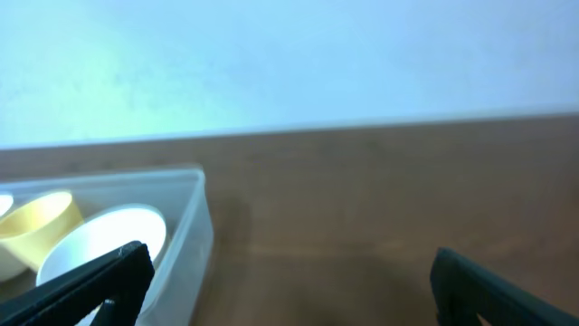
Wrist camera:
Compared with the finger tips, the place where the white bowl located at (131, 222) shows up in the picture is higher.
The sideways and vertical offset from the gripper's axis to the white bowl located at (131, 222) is 0.182 meters left and 0.133 meters down.
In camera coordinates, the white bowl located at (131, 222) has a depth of 0.339 meters.
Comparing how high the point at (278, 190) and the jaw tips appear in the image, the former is higher.
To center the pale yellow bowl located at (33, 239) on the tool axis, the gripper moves 0.258 meters left and 0.123 meters down.
